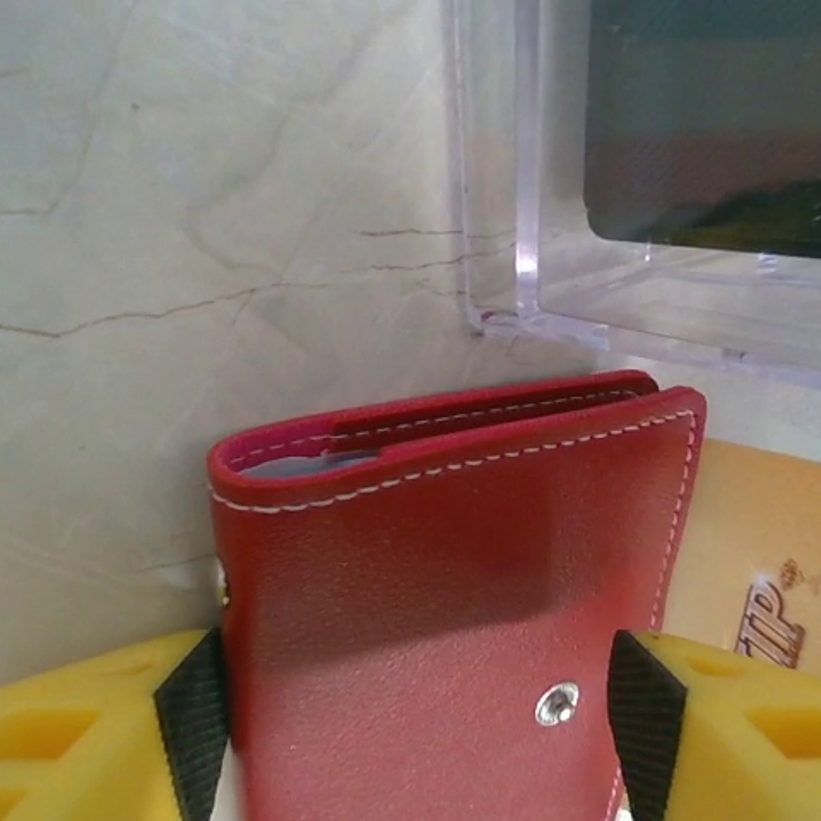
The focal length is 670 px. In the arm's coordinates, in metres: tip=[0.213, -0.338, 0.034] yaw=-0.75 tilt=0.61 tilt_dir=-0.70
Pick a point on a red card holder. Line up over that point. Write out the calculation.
Red card holder: at (435, 585)
Spot straight below the gripper: (420, 665)
Error right in the picture ≈ 0.003 m
Error up in the picture ≈ 0.013 m
Picture right, in the arm's axes = (cos(yaw), sin(yaw)) = (cos(-0.75), sin(-0.75)) = (0.732, -0.682)
Picture up, in the arm's axes = (-sin(yaw), cos(yaw)) = (0.682, 0.732)
Move = error right · picture right + error up · picture up = 0.003 · (0.732, -0.682) + 0.013 · (0.682, 0.732) = (0.011, 0.007) m
Target = tip + move = (0.213, -0.338) + (0.011, 0.007) = (0.224, -0.331) m
Distance to move = √(0.011² + 0.007²) = 0.013 m
Lined up already (within 0.02 m)? 0.013 < 0.02, so yes
